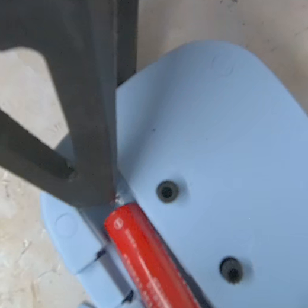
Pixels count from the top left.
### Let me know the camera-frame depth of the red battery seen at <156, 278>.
~124 mm

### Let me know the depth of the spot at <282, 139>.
~125 mm

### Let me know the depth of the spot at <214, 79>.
~128 mm

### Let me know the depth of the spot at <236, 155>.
~126 mm

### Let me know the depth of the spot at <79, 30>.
~71 mm

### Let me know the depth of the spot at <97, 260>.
~135 mm

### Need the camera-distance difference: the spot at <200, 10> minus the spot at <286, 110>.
~43 mm

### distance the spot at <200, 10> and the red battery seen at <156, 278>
~105 mm

